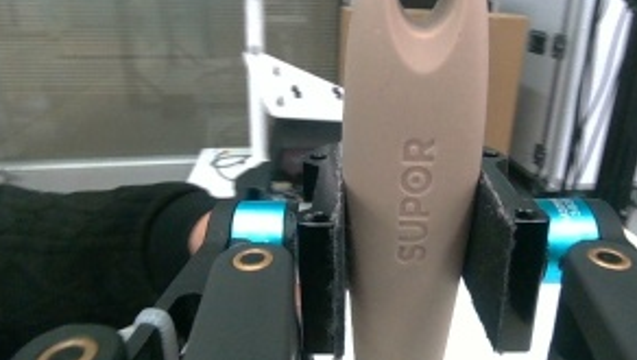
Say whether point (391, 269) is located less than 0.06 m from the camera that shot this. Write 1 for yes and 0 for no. 0
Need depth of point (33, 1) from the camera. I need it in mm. 2315 mm.
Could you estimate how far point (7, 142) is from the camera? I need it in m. 2.615 m.
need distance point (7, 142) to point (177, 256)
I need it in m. 2.753 m.
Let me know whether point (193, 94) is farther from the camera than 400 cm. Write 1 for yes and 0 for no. 0
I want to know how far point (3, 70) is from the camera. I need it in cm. 243.7 cm.
